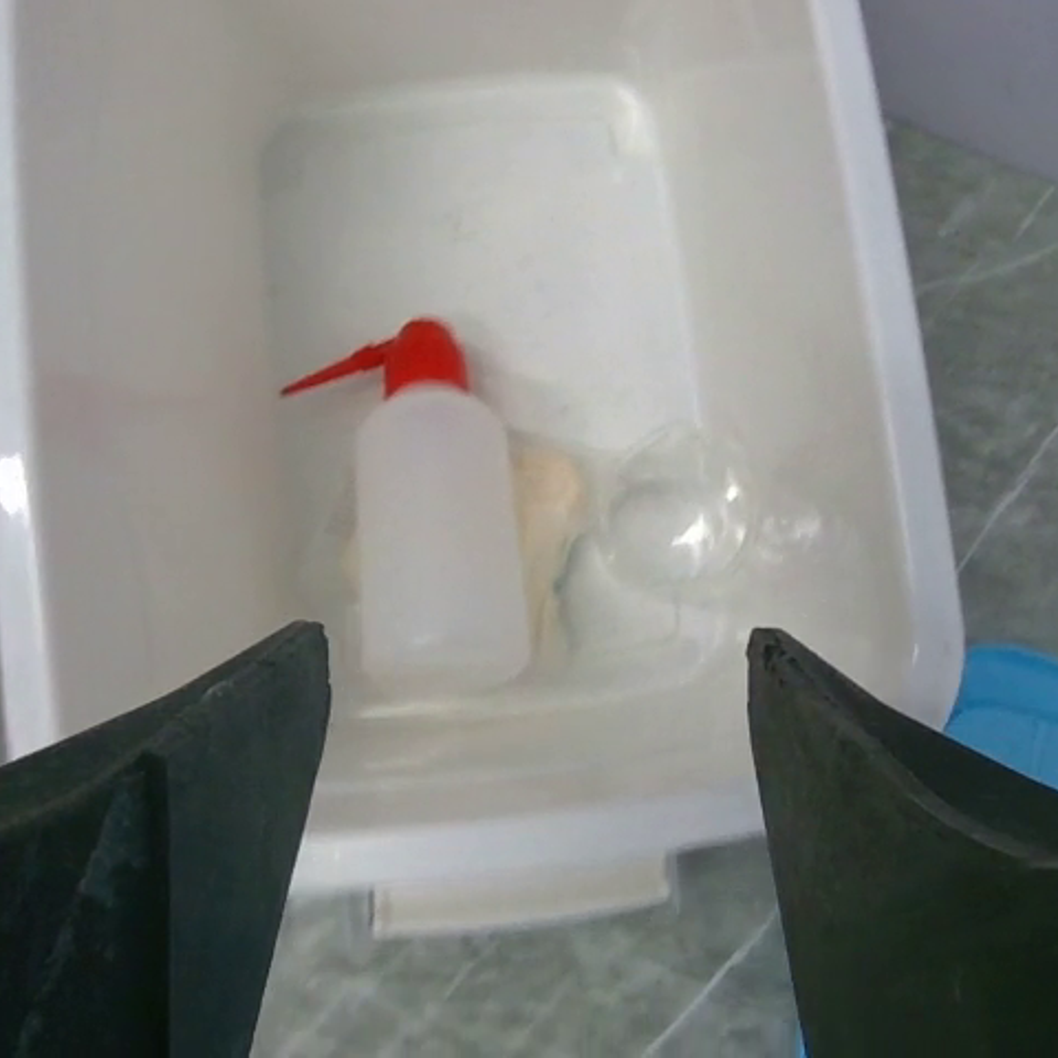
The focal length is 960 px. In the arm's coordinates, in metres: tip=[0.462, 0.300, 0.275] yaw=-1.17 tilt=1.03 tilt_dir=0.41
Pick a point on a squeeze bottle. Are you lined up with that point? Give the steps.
Squeeze bottle: at (446, 640)
Going straight down, the gripper lands at: (568, 667)
Offset right in the picture ≈ -0.038 m
Offset up in the picture ≈ 0.007 m
Picture right, in the arm's axes = (cos(yaw), sin(yaw)) = (cos(-1.17), sin(-1.17)) = (0.390, -0.921)
Picture up, in the arm's axes = (-sin(yaw), cos(yaw)) = (0.921, 0.390)
Move = offset right × picture right + offset up × picture up = -0.038 × (0.390, -0.921) + 0.007 × (0.921, 0.390) = (-0.008, 0.038) m
Goal = tip + move = (0.462, 0.300) + (-0.008, 0.038) = (0.454, 0.338) m
Distance to move = √((-0.008)² + 0.038²) = 0.039 m
Lined up (within 0.02 m)? 0.039 ≥ 0.02, so no
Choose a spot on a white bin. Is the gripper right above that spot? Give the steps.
White bin: at (583, 175)
Going straight down, the gripper lands at: (568, 667)
Offset right in the picture ≈ 0.006 m
Offset up in the picture ≈ 0.219 m
Picture right, in the arm's axes = (cos(yaw), sin(yaw)) = (cos(-1.17), sin(-1.17)) = (0.390, -0.921)
Picture up, in the arm's axes = (-sin(yaw), cos(yaw)) = (0.921, 0.390)
Move = offset right × picture right + offset up × picture up = 0.006 × (0.390, -0.921) + 0.219 × (0.921, 0.390) = (0.204, 0.080) m
Goal = tip + move = (0.462, 0.300) + (0.204, 0.080) = (0.666, 0.380) m
Distance to move = √(0.204² + 0.080²) = 0.219 m
Lined up (within 0.02 m)? 0.219 ≥ 0.02, so no
